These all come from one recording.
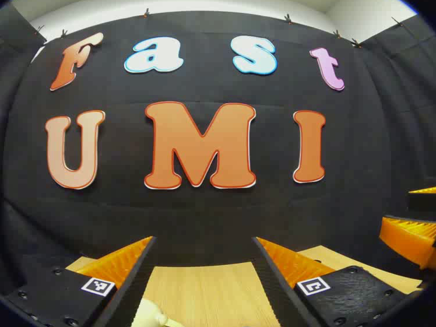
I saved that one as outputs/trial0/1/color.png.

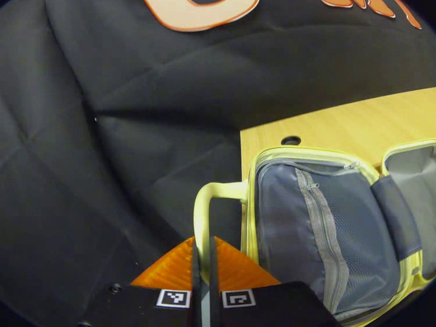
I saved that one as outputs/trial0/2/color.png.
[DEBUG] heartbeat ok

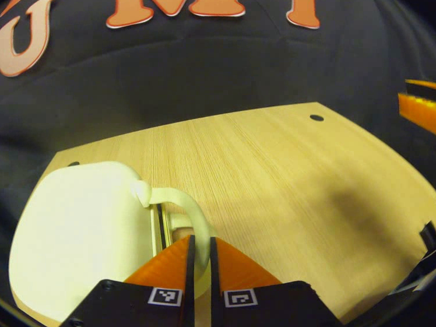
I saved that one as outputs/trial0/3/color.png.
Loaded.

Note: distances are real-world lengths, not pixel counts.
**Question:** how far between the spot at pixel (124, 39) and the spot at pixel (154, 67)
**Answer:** roughly 135 millimetres

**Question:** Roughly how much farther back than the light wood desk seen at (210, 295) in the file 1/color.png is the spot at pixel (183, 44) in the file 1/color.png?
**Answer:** roughly 134 millimetres

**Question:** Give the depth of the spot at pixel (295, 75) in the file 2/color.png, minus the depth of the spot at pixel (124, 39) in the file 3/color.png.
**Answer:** 108 millimetres

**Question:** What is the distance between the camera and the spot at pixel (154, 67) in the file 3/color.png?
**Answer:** roughly 432 millimetres

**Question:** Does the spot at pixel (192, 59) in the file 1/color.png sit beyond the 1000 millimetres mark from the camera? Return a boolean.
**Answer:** false

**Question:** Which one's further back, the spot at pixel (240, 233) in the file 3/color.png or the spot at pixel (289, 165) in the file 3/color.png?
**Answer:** the spot at pixel (289, 165) in the file 3/color.png

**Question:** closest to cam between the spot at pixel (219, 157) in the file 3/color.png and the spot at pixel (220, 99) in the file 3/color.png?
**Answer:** the spot at pixel (219, 157) in the file 3/color.png

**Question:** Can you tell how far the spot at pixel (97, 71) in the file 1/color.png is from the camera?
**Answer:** roughly 539 millimetres

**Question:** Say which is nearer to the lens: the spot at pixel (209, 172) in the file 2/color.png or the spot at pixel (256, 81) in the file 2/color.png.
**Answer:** the spot at pixel (256, 81) in the file 2/color.png

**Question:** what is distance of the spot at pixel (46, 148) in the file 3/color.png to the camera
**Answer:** roughly 480 millimetres

